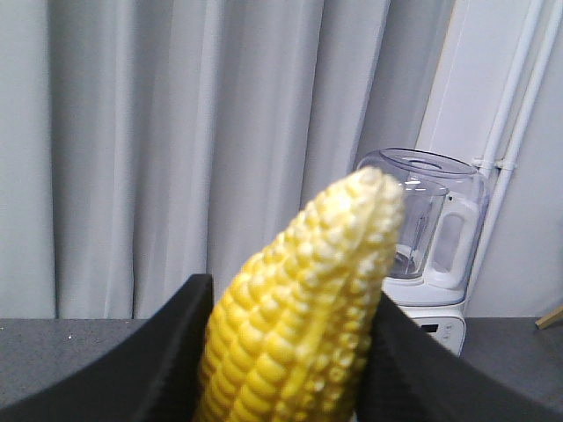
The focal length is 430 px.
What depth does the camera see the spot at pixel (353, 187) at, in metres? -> 0.092 metres
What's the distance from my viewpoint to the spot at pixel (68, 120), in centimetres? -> 67.7 centimetres
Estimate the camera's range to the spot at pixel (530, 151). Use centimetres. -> 88.9 centimetres
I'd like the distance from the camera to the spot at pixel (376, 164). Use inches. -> 28.0 inches
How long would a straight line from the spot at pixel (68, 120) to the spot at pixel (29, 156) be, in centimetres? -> 8.0 centimetres
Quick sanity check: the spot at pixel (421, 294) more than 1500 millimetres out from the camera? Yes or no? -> no
